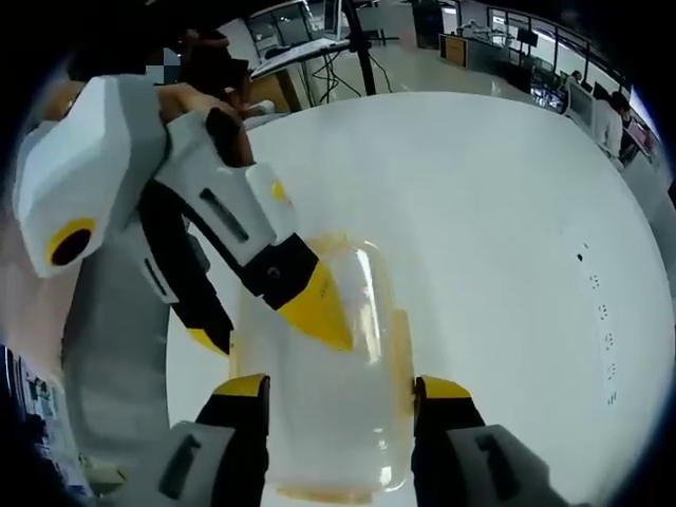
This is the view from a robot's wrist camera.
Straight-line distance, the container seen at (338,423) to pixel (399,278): 0.149 m.
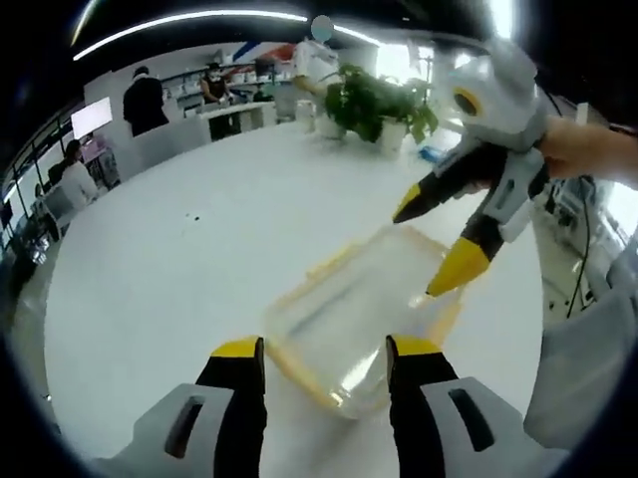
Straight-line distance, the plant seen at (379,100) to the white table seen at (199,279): 0.593 m.
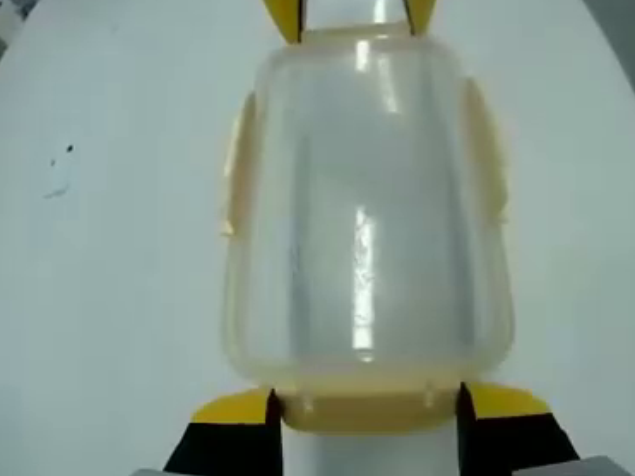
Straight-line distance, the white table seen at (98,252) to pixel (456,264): 0.292 m.
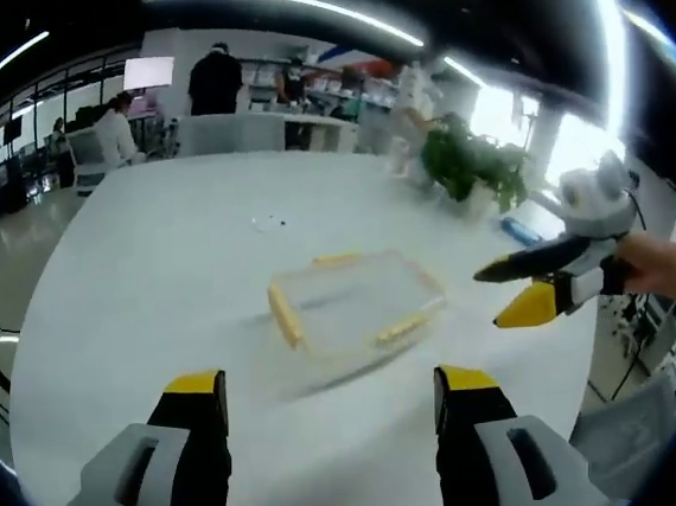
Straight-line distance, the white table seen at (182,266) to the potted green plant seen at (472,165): 0.719 m.
